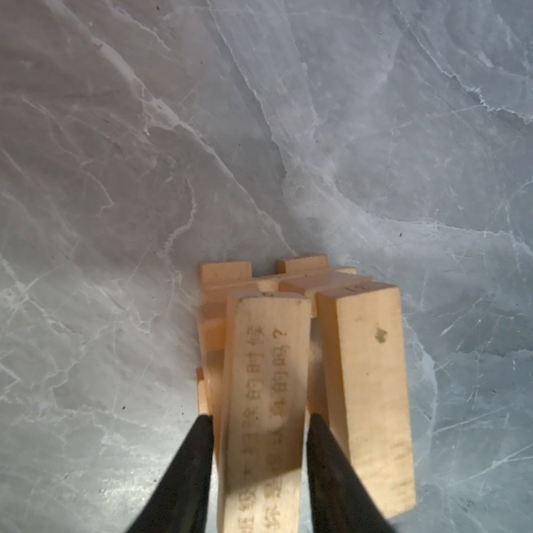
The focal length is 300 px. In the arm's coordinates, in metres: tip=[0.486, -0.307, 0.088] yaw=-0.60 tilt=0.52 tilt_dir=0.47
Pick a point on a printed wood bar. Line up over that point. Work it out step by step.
Printed wood bar: pixel (266, 356)
Going straight down, the gripper lands at: (258, 433)
Error right in the picture ≈ -0.001 m
Error up in the picture ≈ 0.027 m
Picture right, in the arm's axes = (cos(yaw), sin(yaw)) = (cos(-0.60), sin(-0.60)) = (0.825, -0.565)
Picture up, in the arm's axes = (-sin(yaw), cos(yaw)) = (0.565, 0.825)
Move = error right · picture right + error up · picture up = -0.001 · (0.825, -0.565) + 0.027 · (0.565, 0.825) = (0.014, 0.023) m
Target = tip + move = (0.486, -0.307) + (0.014, 0.023) = (0.500, -0.284) m
Distance to move = √(0.014² + 0.023²) = 0.027 m
Lined up before moving (within 0.02 m)? 0.027 ≥ 0.02, so no
